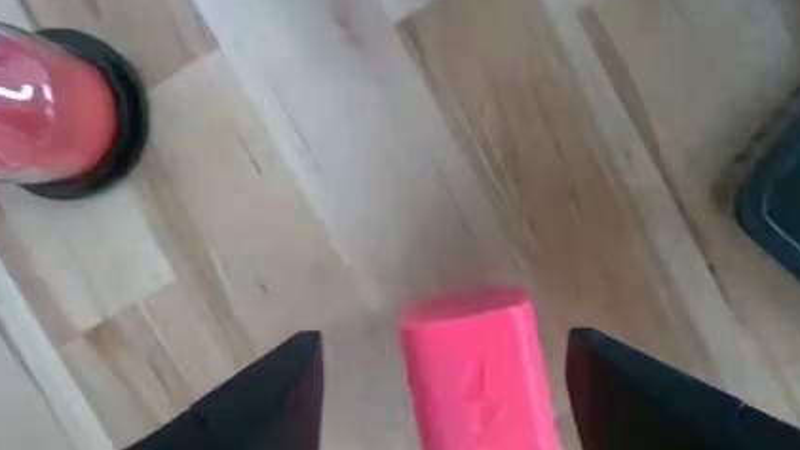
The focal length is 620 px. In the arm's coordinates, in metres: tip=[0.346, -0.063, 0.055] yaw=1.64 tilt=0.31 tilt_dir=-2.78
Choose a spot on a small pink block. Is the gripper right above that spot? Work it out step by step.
Small pink block: pixel (481, 382)
Where the gripper would land: (458, 316)
Offset right in the image: about 0.006 m
Offset up in the image: about -0.015 m
Image right, in the arm's axes = (cos(yaw), sin(yaw)) = (cos(1.64), sin(1.64)) = (-0.069, 0.998)
Image up, in the arm's axes = (-sin(yaw), cos(yaw)) = (-0.998, -0.069)
Move = offset right * image right + offset up * image up = 0.006 * (-0.069, 0.998) + (-0.015) * (-0.998, -0.069) = (0.015, 0.007) m
Target = tip + move = (0.346, -0.063) + (0.015, 0.007) = (0.361, -0.056) m
Length of the move = sqrt(0.015^2 + 0.007^2) = 0.017 m
Lined up (within 0.02 m)? 0.017 < 0.02, so yes
